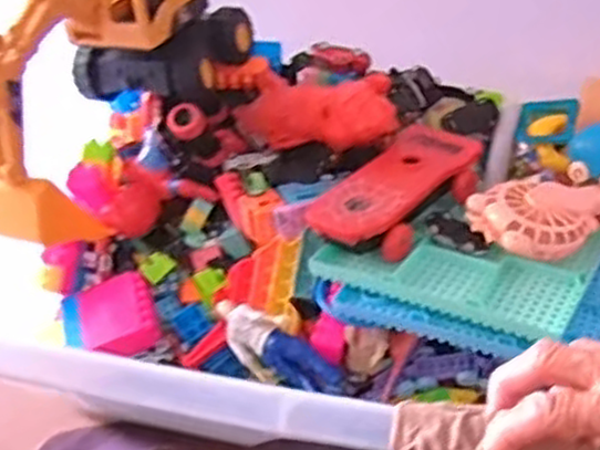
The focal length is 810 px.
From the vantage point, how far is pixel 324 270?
75.0 centimetres

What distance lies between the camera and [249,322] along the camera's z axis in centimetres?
76.5

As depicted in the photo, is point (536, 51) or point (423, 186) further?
point (536, 51)

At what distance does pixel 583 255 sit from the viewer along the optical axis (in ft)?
2.401

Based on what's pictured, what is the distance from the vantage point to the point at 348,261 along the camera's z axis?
0.738 metres

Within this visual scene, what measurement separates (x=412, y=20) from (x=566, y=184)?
0.256m

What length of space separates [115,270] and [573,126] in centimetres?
50.8

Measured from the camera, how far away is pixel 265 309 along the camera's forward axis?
0.805 metres

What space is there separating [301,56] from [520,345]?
17.49 inches

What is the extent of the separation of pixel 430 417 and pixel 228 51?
57.5 centimetres

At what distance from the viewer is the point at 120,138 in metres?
0.960

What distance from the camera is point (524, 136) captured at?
0.875m

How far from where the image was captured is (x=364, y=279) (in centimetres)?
73.1

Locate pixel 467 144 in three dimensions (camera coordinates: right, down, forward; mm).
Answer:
(172, -82, 819)

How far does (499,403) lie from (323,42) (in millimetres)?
617

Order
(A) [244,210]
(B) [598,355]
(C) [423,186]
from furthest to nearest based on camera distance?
1. (A) [244,210]
2. (C) [423,186]
3. (B) [598,355]

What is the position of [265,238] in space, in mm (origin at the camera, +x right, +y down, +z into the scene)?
(-33, 15, 852)

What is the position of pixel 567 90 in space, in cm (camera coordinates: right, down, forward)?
(29.4, -14.9, 86.9)

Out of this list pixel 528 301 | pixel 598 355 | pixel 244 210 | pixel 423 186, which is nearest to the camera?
pixel 598 355

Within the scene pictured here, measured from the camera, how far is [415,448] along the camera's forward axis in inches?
15.21

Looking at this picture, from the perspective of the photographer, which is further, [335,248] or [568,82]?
[568,82]

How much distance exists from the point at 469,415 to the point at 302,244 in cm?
43.8
